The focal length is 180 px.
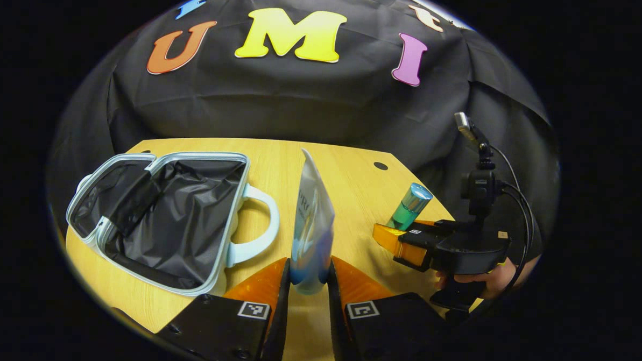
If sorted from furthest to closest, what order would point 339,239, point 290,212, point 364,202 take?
point 364,202, point 290,212, point 339,239

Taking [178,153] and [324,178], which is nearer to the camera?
[178,153]

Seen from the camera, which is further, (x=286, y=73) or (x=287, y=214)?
(x=286, y=73)

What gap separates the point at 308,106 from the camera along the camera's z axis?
534 millimetres

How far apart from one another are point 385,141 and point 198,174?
0.665m

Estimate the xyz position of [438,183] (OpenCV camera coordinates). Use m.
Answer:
(0.614, 0.009, 0.749)

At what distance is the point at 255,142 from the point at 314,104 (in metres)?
0.249

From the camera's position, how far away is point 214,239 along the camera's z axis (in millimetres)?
202

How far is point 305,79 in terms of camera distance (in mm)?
469

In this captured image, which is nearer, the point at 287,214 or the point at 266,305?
the point at 266,305

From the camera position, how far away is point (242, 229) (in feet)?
0.822

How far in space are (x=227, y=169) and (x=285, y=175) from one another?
14.4cm

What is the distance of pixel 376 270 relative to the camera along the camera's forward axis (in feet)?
0.755

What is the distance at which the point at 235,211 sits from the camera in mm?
207

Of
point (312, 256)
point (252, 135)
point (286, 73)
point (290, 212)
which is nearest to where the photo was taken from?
point (312, 256)

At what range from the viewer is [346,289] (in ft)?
0.273

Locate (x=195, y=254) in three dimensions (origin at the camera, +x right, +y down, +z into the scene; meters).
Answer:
(-0.172, 0.115, 0.170)

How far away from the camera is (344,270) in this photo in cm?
10.9

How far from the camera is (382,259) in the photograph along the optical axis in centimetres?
25.1

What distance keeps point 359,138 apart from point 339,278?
2.033 ft

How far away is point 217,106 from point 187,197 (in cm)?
40.4

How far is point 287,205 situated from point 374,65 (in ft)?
1.942

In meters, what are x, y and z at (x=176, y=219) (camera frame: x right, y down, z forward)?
(-0.241, 0.072, 0.206)
